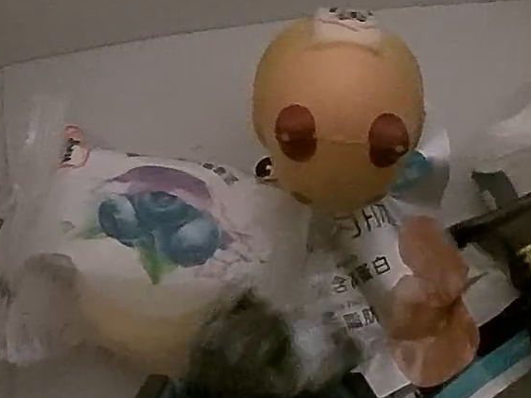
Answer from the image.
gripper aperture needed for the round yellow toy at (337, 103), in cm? 4.3cm
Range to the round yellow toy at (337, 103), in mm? 163mm
